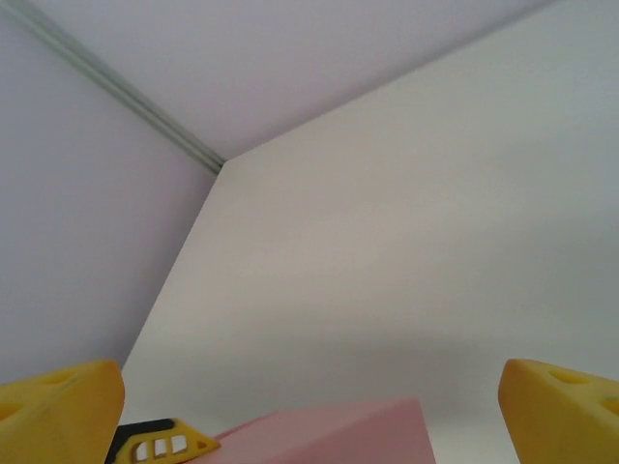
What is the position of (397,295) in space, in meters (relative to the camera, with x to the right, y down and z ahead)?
(0.083, 0.061, 0.361)

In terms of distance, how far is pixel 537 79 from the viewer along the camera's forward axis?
1.254 feet

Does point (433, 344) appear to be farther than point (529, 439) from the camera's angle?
Yes

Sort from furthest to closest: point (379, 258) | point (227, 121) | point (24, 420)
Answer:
point (227, 121) > point (379, 258) > point (24, 420)

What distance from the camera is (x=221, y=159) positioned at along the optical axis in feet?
3.14

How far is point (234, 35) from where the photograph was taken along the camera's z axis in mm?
629

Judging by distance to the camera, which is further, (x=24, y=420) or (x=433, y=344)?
(x=433, y=344)

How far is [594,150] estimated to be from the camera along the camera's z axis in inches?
11.92

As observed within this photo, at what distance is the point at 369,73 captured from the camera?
2.045ft

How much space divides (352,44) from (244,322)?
0.45 m

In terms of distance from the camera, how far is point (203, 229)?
787mm

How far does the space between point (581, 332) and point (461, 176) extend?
0.19 metres

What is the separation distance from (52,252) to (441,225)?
696 millimetres

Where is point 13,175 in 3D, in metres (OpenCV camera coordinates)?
(-0.537, -0.101, 0.672)

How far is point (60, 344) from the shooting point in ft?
2.27

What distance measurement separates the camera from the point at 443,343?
0.31 meters

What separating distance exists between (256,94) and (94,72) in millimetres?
342
